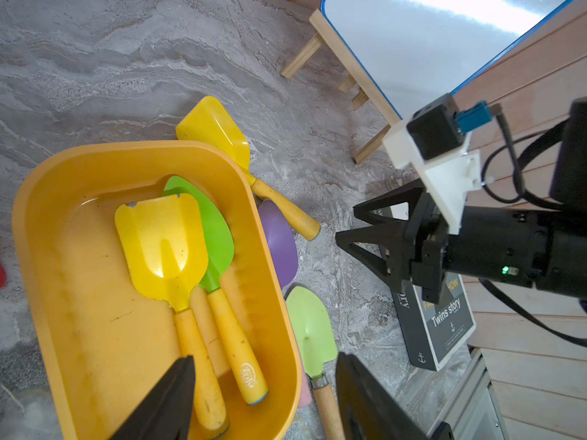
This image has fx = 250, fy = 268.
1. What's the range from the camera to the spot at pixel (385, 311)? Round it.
0.42m.
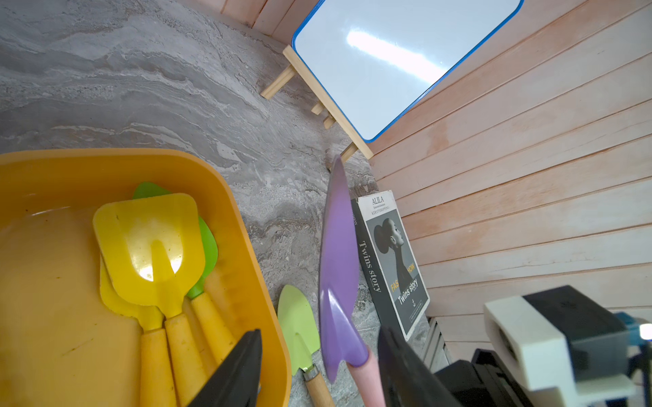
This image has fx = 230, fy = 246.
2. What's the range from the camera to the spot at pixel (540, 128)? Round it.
0.46m.
